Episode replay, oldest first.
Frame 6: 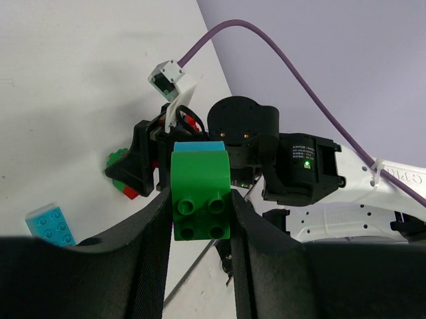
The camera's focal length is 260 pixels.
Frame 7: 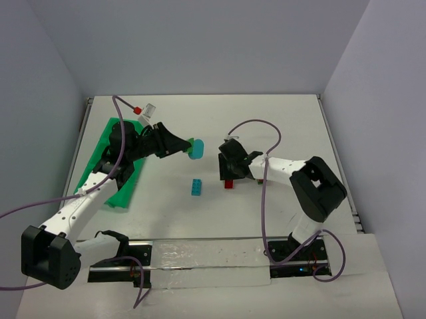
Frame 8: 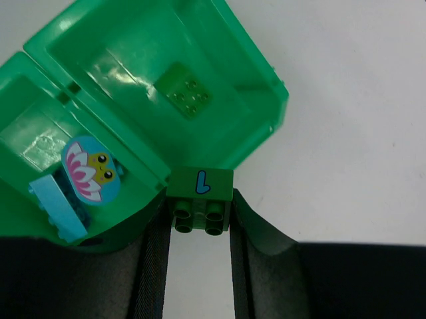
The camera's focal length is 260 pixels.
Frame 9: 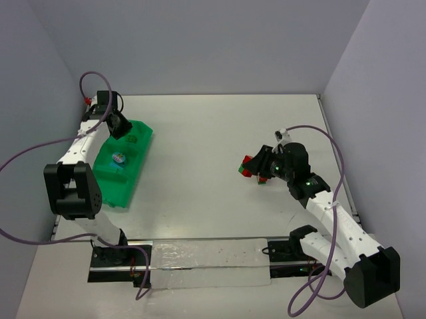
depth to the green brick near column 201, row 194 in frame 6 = 13.3 cm
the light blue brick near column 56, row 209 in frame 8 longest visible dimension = 6.1 cm
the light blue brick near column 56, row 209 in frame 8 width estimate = 2.0 cm
